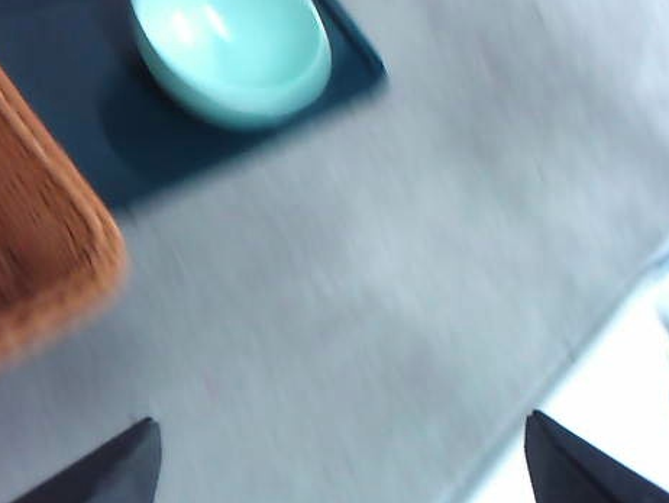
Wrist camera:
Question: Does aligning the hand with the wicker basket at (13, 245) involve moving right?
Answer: No.

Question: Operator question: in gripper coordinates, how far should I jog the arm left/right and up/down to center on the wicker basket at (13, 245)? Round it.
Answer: It's 17 cm left and 3 cm down.

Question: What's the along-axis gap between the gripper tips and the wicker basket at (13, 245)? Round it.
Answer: Something like 21 cm.

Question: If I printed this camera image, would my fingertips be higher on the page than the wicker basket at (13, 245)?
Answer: No.

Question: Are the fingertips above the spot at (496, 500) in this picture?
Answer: Yes.

